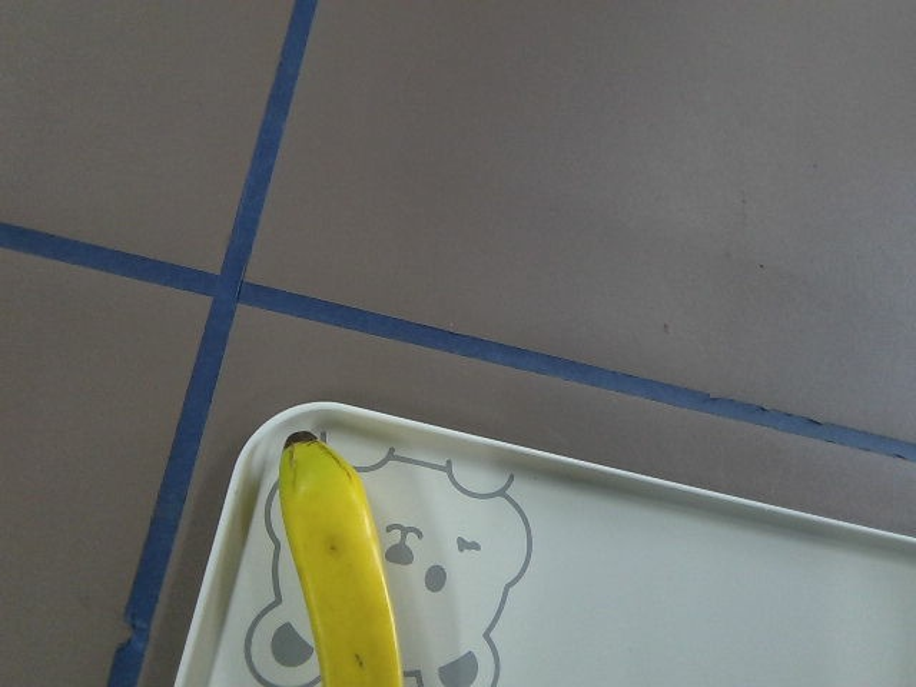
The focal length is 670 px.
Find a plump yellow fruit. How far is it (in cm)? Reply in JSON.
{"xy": [332, 536], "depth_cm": 23.3}
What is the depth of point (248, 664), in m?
0.251
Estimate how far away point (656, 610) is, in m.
0.301
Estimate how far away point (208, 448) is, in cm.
26.4
